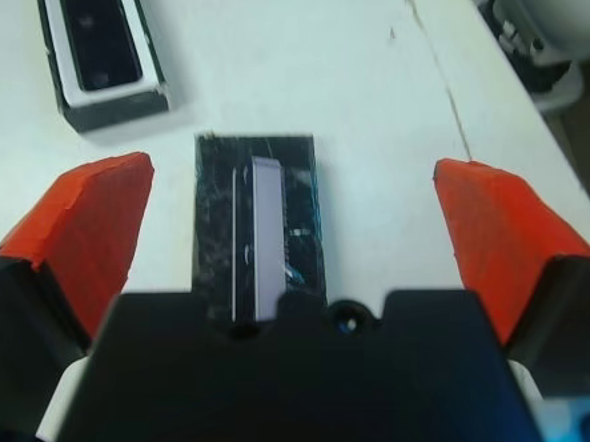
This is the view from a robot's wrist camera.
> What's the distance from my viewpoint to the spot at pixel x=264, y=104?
approximately 21.9cm
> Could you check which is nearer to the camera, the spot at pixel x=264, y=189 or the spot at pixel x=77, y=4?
the spot at pixel x=264, y=189
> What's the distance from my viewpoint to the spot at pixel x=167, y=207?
approximately 19.7cm
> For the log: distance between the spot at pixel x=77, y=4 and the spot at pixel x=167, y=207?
approximately 11.9cm
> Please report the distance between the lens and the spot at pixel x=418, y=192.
approximately 20.9cm
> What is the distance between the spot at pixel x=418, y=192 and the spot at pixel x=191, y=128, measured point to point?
approximately 12.5cm
